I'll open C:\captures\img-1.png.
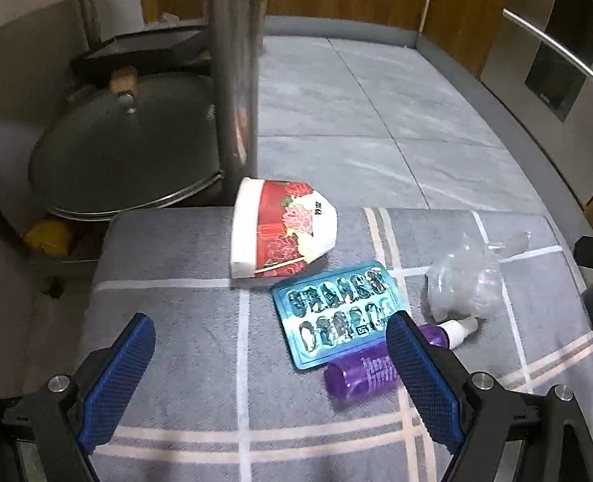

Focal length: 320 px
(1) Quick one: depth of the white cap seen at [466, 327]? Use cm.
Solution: 22.1 centimetres
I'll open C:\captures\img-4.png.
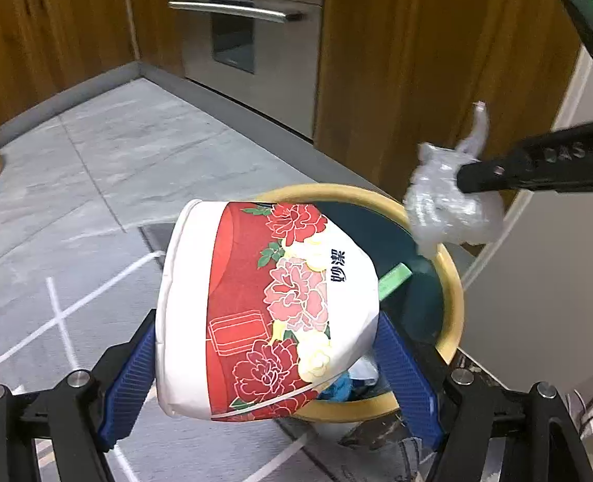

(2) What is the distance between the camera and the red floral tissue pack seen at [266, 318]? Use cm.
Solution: 10.8 centimetres
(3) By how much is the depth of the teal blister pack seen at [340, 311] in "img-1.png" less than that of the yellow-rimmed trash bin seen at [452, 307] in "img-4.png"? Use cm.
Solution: 4.5 centimetres
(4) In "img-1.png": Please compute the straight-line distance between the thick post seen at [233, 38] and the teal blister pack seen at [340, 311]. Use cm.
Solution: 21.3 centimetres
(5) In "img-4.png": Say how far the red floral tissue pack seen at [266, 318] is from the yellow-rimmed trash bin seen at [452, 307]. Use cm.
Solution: 23.9 centimetres
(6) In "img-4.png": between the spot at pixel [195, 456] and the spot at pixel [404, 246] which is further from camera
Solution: the spot at pixel [404, 246]
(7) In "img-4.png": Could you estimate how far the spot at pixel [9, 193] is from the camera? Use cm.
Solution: 71.6 centimetres
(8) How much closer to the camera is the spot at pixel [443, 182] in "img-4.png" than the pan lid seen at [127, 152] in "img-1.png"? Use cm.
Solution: 14.2 centimetres
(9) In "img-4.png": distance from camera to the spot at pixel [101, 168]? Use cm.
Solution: 80.1 centimetres
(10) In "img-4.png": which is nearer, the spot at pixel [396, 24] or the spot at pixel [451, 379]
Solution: the spot at pixel [451, 379]
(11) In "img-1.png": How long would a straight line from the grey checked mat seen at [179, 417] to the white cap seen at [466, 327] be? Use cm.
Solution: 22.2 centimetres
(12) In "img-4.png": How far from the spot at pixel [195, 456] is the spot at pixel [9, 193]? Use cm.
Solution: 104.2 centimetres
